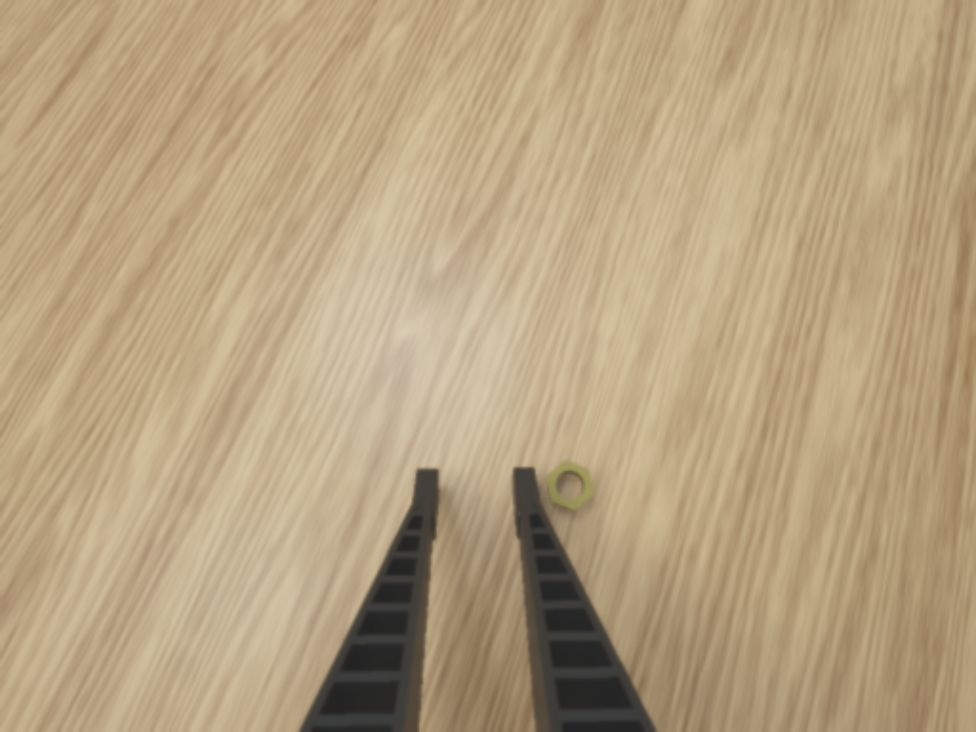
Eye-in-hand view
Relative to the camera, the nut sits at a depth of 172 mm.
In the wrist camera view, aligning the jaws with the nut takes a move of 31 mm to the right and 2 mm up.
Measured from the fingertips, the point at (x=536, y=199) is 104 mm away.
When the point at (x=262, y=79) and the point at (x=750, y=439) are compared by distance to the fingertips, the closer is the point at (x=750, y=439).
